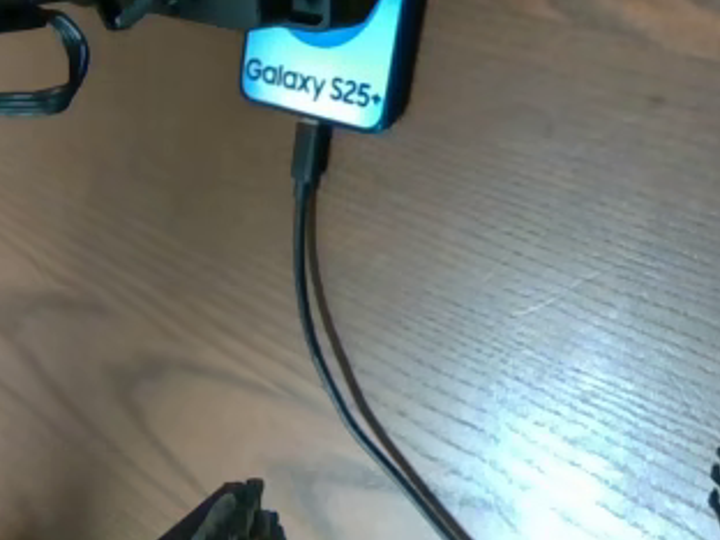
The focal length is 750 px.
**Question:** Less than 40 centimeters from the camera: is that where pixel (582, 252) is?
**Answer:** yes

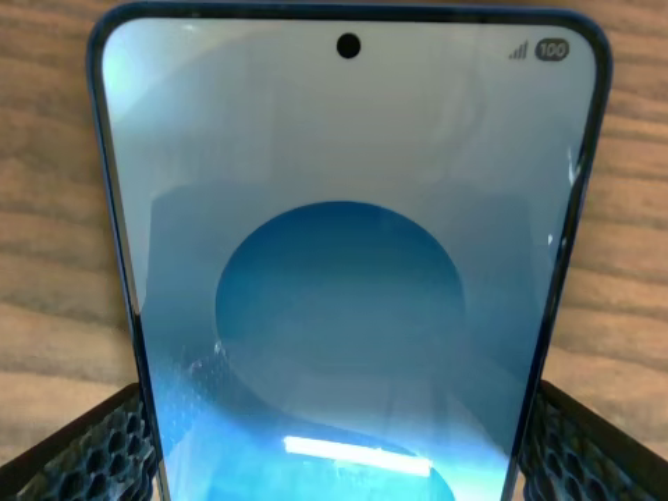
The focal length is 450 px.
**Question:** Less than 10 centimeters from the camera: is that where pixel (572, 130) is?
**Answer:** yes

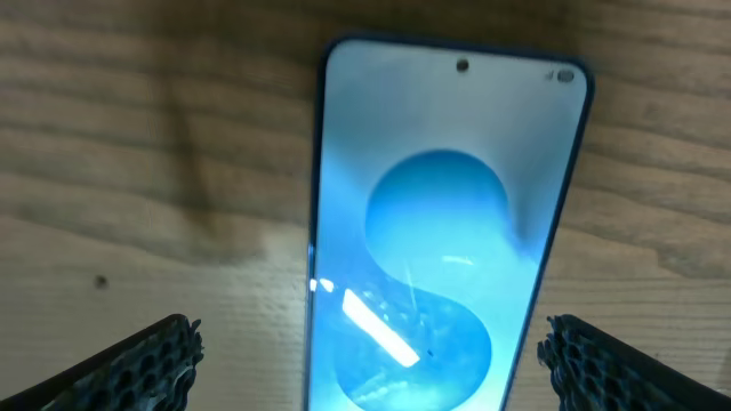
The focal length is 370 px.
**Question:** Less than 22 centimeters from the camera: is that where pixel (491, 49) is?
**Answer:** yes

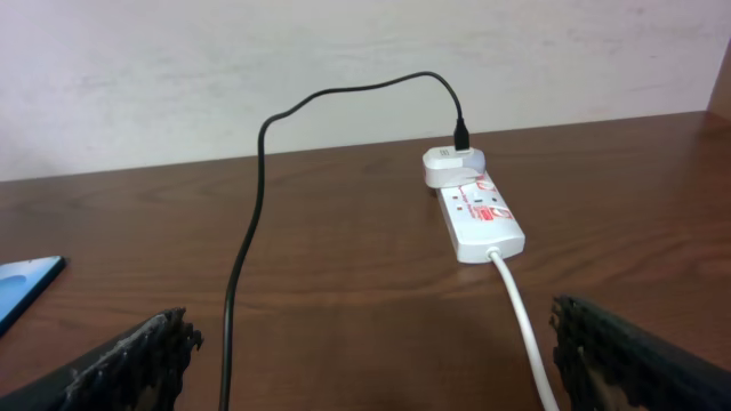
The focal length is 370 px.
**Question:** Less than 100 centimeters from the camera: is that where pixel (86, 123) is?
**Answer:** yes

